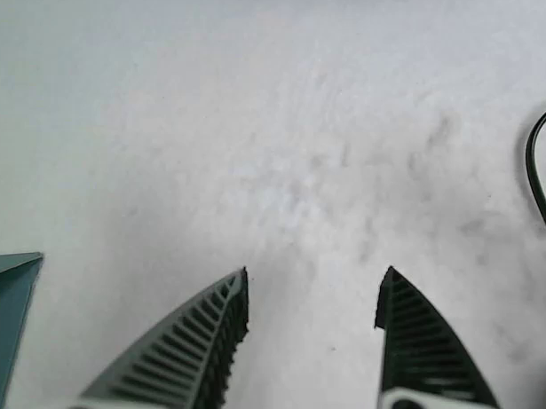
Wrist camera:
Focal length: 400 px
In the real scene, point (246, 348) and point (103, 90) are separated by 202 millimetres, point to point.
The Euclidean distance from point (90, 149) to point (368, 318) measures 197 millimetres.
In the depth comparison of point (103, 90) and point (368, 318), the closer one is point (368, 318).
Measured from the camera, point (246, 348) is 187 millimetres away.
